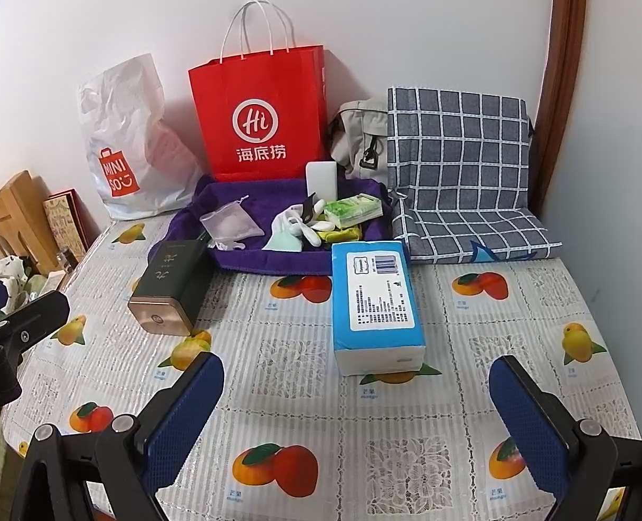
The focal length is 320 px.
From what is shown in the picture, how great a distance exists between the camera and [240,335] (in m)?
0.389

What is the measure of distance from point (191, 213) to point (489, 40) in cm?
67.5

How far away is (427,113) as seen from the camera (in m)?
0.469

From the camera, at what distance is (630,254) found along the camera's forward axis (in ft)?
1.175

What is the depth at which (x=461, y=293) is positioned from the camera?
40.2 centimetres

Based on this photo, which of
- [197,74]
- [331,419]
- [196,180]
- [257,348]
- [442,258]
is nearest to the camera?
[331,419]

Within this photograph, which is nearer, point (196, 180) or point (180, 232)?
point (180, 232)

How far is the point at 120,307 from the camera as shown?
43.7cm

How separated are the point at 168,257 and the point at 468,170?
49.4 centimetres

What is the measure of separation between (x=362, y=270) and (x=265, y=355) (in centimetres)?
15.0

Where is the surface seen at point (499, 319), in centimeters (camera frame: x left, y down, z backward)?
(-22.6, 7.6, -36.5)

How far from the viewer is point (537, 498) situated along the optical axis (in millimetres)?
194

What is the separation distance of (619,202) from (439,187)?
343 millimetres

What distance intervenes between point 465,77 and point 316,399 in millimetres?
647

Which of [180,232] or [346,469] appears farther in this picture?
[180,232]

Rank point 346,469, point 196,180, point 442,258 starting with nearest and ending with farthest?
point 346,469, point 442,258, point 196,180

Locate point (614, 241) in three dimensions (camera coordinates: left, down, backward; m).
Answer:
(-0.519, -0.037, -0.403)

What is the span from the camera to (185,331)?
383mm

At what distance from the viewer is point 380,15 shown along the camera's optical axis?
1.590 ft

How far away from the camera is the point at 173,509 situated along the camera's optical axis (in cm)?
22.6

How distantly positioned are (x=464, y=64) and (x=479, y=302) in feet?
1.599

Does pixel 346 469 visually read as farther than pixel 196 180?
No

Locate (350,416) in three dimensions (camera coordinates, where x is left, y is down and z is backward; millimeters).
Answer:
(-27, 156, -299)
